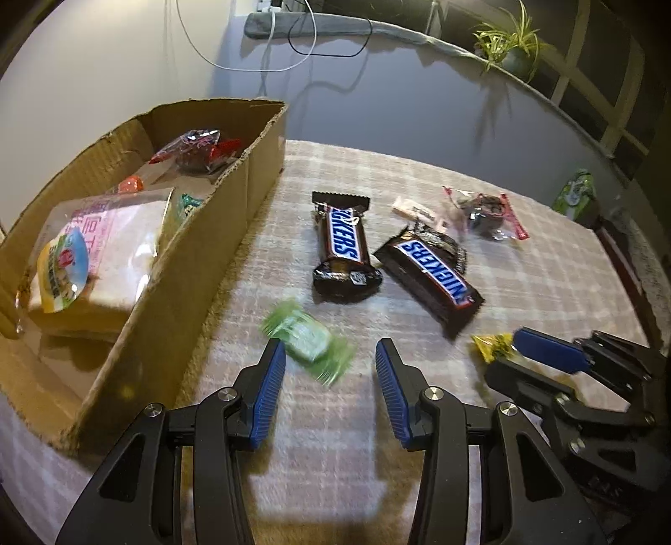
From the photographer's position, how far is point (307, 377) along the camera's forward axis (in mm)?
117

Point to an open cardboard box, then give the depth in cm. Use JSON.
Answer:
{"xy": [176, 268], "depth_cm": 8.0}

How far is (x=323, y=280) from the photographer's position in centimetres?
14.1

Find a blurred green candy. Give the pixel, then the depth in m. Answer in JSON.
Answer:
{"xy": [308, 340], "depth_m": 0.128}

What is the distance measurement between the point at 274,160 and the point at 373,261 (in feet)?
0.349

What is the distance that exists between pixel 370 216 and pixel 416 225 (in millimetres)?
37

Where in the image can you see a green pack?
(575, 196)

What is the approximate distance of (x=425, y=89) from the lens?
0.491 m

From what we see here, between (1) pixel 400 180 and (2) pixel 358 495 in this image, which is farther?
(1) pixel 400 180

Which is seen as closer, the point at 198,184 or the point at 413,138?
the point at 198,184

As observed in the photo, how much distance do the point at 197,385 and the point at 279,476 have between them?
2.24 inches

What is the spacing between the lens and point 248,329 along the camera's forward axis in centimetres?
12.8

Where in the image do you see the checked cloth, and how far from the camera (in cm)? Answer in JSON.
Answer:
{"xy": [545, 268], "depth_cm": 20.3}

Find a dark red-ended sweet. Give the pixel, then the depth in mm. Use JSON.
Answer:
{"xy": [196, 149], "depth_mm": 176}

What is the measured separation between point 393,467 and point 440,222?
7.34 inches

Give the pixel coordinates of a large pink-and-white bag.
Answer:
(100, 239)

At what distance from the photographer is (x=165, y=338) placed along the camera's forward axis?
81 millimetres

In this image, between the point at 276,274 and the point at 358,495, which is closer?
the point at 358,495

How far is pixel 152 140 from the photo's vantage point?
0.661 ft

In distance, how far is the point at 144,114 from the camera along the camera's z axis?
0.171m

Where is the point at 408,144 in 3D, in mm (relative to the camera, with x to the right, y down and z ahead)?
(215, -375, 625)

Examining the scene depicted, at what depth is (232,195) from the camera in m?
0.117

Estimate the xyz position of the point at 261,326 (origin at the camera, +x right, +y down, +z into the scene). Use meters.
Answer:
(-0.036, 0.025, 0.130)
